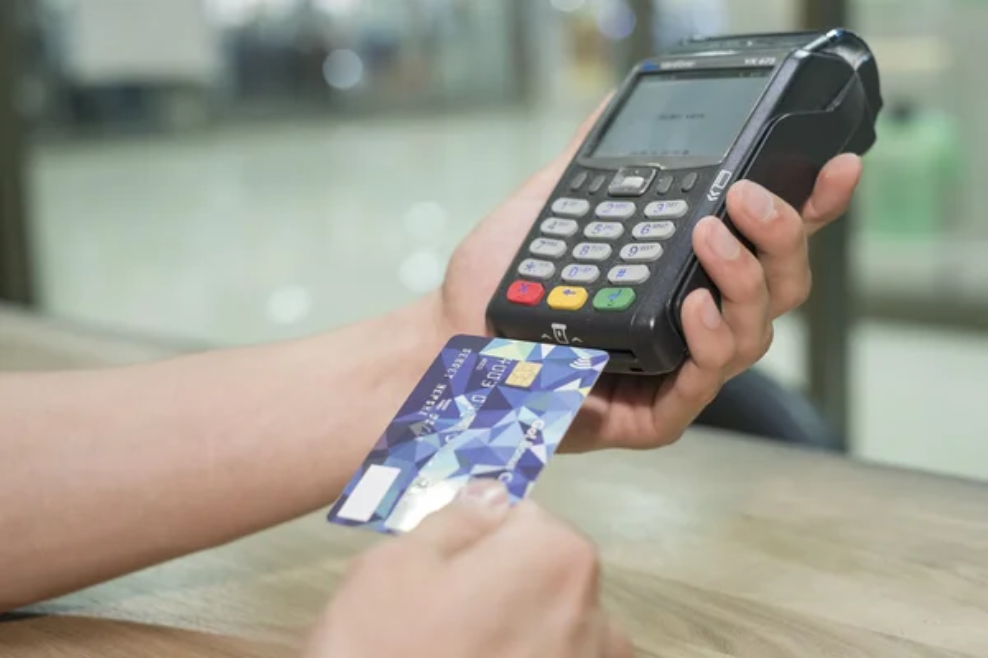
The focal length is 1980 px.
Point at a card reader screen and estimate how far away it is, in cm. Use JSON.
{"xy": [682, 117], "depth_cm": 65.8}
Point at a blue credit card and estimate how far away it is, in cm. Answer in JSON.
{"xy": [471, 428], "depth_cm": 56.9}
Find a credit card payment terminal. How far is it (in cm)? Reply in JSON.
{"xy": [675, 185], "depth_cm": 62.9}
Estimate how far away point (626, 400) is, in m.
0.638
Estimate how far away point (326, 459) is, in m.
0.676
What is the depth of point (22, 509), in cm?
64.6
